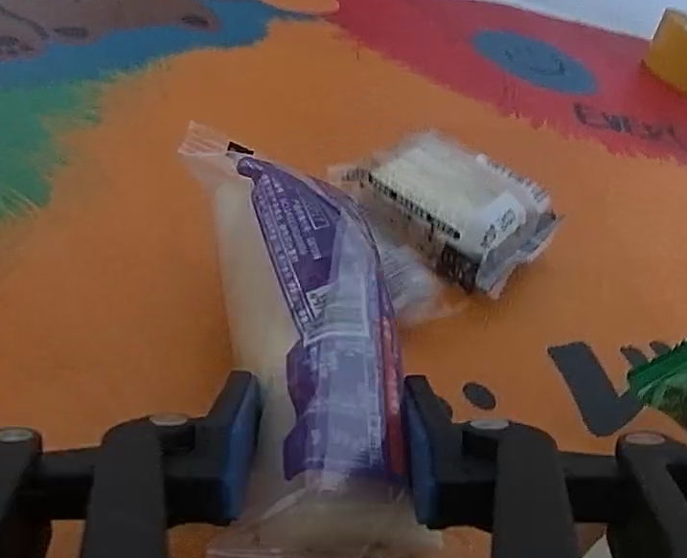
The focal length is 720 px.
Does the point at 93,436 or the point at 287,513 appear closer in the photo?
the point at 287,513

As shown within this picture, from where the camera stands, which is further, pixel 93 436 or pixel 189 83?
pixel 189 83

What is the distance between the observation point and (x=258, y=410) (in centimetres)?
13.4

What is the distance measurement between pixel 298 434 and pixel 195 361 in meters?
0.084

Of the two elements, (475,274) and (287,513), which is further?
(475,274)

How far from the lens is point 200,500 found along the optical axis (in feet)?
0.324

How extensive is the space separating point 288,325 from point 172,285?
0.087 m

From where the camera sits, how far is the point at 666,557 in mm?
70

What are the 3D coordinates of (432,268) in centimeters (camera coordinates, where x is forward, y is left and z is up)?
(25.6, -3.2, 0.4)

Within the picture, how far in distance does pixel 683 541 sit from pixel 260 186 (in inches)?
5.47

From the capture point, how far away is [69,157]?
0.257 m

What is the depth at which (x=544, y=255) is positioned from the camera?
293mm

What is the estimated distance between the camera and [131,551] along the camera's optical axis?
6.9 cm

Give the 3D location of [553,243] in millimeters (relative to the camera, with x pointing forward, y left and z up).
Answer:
(299, -91, 15)

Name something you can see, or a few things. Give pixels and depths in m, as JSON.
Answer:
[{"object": "purple-wrapped roll", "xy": [315, 292], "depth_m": 0.154}]

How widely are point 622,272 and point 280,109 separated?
0.172 m

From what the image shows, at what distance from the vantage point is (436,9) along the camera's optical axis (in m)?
0.490

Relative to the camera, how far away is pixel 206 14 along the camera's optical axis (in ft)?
1.257
